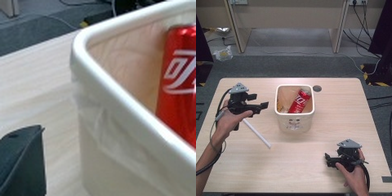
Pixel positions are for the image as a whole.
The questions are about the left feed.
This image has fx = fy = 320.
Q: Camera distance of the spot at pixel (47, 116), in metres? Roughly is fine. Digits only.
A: 0.37
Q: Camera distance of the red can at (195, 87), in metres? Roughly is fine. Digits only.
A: 0.24
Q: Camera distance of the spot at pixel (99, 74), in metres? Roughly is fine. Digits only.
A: 0.19
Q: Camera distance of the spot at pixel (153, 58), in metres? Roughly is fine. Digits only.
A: 0.28
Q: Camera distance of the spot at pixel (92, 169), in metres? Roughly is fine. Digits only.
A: 0.26
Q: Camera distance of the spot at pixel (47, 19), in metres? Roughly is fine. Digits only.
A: 1.72
